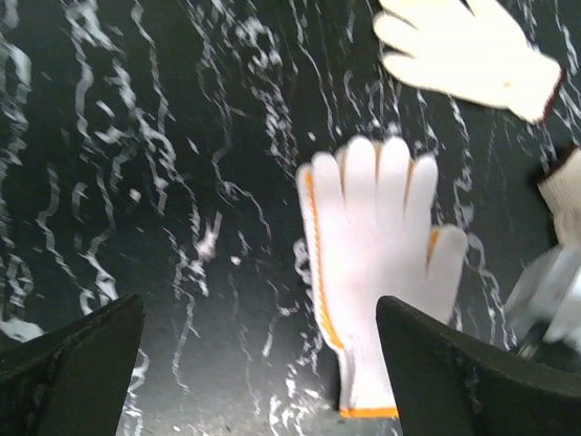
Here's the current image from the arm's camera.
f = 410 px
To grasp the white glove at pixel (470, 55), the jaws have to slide right.
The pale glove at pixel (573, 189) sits 0.426 m from the gripper's fingertips.
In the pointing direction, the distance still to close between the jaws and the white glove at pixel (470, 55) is 0.327 m.
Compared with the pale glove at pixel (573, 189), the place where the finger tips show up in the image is lower.
